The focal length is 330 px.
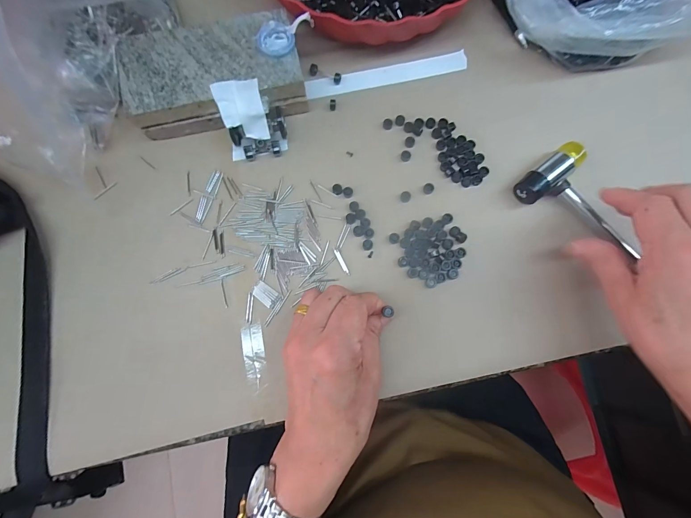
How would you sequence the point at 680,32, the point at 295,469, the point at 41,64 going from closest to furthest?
the point at 295,469 < the point at 41,64 < the point at 680,32

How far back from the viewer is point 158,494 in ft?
3.541

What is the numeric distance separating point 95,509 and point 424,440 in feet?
3.875

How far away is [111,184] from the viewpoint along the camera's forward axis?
11.55 inches

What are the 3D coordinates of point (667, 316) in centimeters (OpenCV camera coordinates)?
(19.3, 3.4, 19.5)

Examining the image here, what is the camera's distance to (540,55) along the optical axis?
1.058ft

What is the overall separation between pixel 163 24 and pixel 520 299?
40.5 cm

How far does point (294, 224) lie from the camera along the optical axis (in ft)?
0.939

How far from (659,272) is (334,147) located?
0.253 m

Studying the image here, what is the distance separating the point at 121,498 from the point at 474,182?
1.340 metres

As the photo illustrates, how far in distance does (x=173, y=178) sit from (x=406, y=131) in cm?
21.7

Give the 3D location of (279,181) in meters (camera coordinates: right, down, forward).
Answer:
(-0.059, -0.070, 0.294)

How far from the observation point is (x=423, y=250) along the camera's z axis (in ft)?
0.918

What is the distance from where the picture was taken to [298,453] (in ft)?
0.705

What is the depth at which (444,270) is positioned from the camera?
0.903ft

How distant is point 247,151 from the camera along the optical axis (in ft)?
0.957

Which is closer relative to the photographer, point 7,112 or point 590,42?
point 7,112

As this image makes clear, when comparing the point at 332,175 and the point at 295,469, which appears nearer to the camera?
the point at 295,469

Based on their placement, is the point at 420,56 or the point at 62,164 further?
the point at 420,56

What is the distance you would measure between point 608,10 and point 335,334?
0.335 metres

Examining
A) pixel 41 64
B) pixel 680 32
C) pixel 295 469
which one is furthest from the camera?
pixel 680 32

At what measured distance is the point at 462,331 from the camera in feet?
0.887

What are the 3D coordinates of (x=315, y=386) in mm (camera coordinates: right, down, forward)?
(-19, 80, 203)
